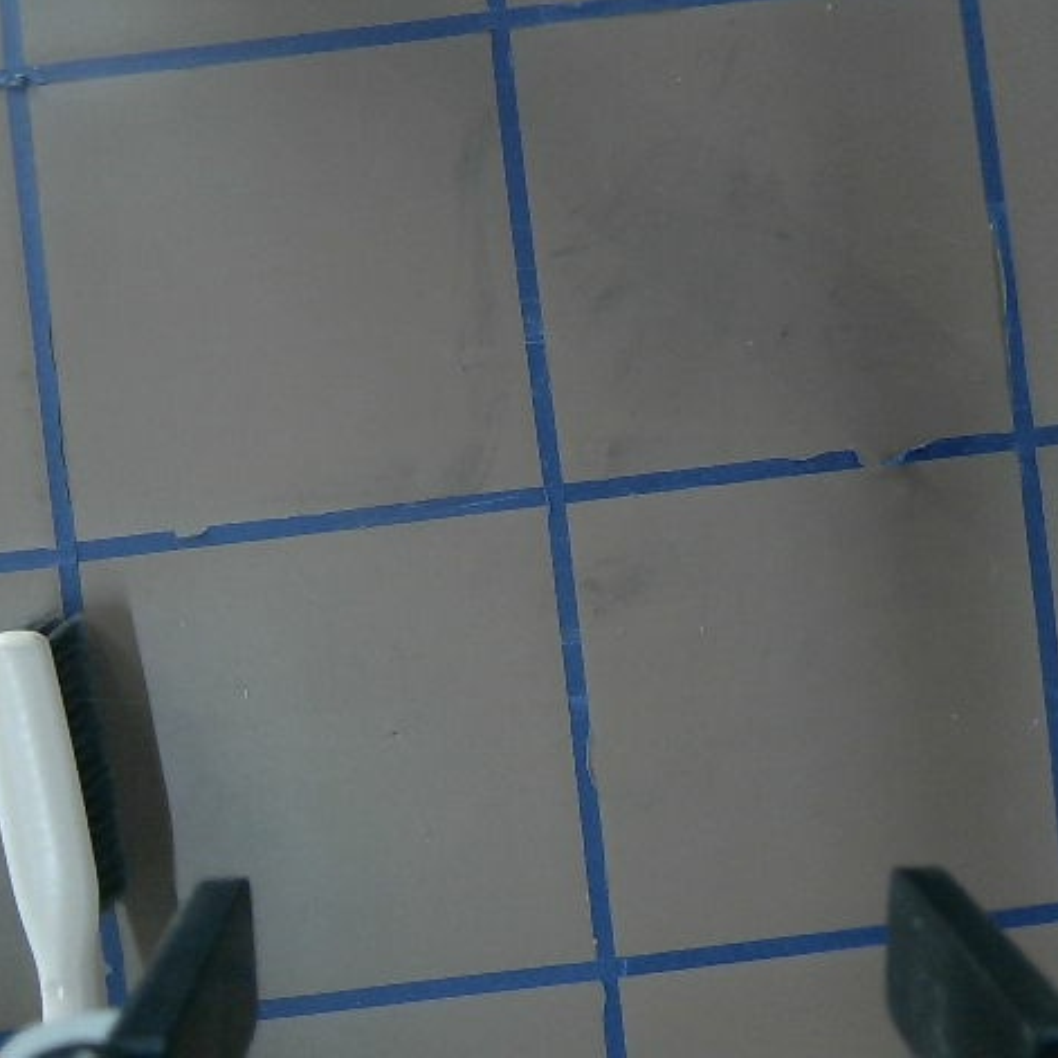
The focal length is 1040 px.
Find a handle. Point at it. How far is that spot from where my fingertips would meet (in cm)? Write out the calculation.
Where the fingertips would meet: pixel (566, 902), depth: about 16.0 cm
Handle: pixel (12, 663), depth: about 46.3 cm
Forward = object depth - fingertip depth = 46.3 - 16.0 = 30.3 cm
Right of the fingertips: about -22.7 cm
Down from the fingertips: about 0.8 cm
Straight-line distance = sqrt(forward^2 + right^2 + down^2) = sqrt(30.3^2 + (-22.7)^2 + 0.8^2) = 37.9 cm
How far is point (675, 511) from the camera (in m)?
0.521
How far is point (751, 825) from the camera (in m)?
0.523
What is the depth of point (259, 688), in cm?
52.0
